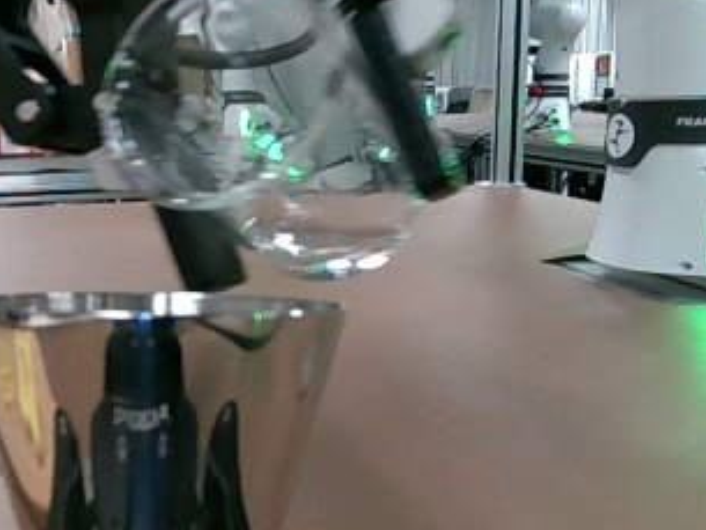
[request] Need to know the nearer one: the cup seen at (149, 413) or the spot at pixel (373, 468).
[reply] Looks like the cup seen at (149, 413).
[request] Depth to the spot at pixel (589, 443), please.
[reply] The spot at pixel (589, 443) sits about 44.4 centimetres away.
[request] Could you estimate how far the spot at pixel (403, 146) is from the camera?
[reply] Maybe 21.3 centimetres.
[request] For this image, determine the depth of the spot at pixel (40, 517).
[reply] 9.4 centimetres or so.
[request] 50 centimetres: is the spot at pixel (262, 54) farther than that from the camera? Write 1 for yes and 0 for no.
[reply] 0
